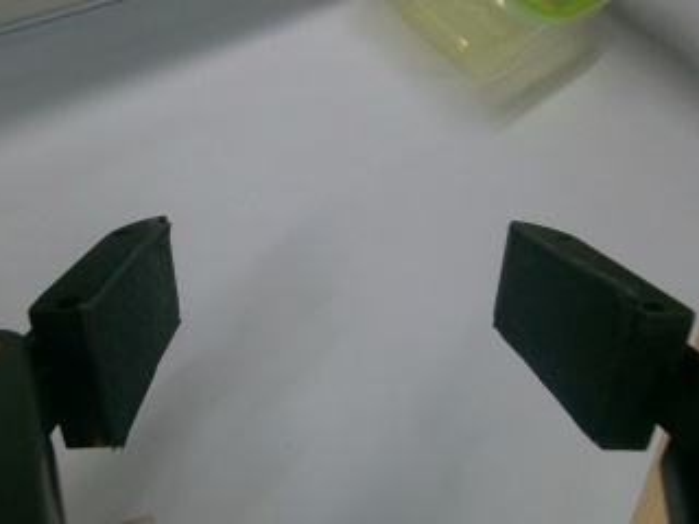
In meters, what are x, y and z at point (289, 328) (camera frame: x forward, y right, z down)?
(0.156, -0.020, 0.022)

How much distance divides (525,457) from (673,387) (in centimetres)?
10.0

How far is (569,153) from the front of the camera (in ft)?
0.882

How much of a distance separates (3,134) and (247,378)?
4.65 inches

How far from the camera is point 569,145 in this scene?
0.895ft

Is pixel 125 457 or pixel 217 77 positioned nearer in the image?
pixel 125 457

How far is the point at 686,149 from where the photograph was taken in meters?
0.320

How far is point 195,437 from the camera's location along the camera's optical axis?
129mm

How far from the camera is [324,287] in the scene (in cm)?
16.9

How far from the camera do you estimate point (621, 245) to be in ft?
0.806

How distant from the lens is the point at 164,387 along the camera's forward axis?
13.2cm

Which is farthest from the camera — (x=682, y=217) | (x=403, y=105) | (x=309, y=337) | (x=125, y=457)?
(x=682, y=217)

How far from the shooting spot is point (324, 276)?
0.561 ft

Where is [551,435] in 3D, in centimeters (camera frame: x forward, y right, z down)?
(17.5, 7.1, 6.2)

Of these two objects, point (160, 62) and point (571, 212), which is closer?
point (160, 62)

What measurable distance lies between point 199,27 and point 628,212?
0.235 m

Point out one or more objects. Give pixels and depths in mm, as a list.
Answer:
- green-lidded box [499,33]: 307 mm

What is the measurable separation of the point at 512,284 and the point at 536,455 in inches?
3.61
